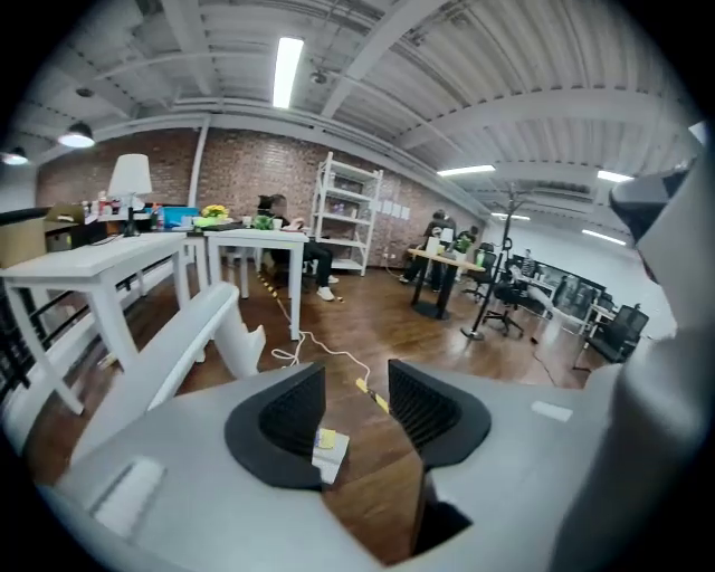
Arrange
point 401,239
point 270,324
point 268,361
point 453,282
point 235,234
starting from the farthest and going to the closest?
point 401,239 → point 453,282 → point 270,324 → point 268,361 → point 235,234

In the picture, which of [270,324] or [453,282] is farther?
[453,282]

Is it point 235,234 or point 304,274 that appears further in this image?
point 304,274

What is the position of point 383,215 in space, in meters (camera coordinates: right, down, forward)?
(0.573, -1.492, 3.701)

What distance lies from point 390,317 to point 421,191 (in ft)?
12.10

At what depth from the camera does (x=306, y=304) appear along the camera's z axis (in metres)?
1.76

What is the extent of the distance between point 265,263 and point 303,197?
1.41 metres

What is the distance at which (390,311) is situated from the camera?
1.98 meters

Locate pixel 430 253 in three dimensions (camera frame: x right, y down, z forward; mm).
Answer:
(935, -351, 2079)

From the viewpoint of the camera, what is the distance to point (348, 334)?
4.582 ft

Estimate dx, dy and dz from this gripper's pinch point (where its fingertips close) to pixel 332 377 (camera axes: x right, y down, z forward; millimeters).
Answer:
(-170, 545, 836)

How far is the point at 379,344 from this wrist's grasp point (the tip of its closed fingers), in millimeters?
1325

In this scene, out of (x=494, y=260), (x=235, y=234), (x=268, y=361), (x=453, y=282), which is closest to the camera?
(x=235, y=234)

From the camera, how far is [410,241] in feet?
14.10

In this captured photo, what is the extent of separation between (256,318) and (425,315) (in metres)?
1.87

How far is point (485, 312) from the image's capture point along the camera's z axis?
2467 mm

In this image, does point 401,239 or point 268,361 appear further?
point 401,239

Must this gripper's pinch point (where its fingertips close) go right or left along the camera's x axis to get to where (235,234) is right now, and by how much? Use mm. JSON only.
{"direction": "left", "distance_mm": 696}

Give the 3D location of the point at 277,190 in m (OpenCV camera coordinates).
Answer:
(-1.430, -1.583, 2.605)

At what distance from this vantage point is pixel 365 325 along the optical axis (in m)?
1.58

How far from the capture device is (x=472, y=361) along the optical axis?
1251 mm

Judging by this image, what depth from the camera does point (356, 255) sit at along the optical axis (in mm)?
3699

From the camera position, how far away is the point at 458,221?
4952 mm

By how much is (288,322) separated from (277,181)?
8.295 feet

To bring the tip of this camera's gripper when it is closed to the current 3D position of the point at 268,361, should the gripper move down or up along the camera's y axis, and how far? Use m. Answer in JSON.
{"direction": "down", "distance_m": 0.471}

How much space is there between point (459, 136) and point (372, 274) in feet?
10.53

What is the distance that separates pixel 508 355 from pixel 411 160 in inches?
151.07
